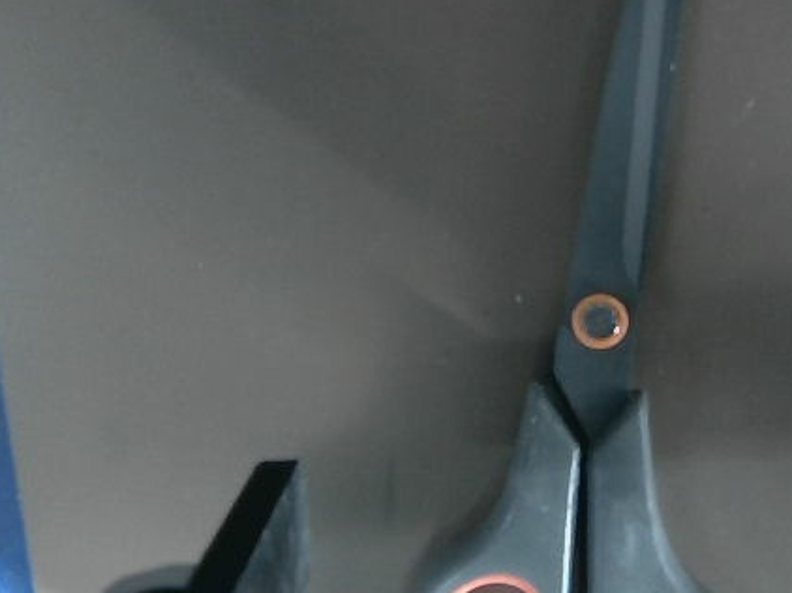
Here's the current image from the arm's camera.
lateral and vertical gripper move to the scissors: 0.1 in right; 0.6 in down
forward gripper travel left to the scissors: 0.3 in
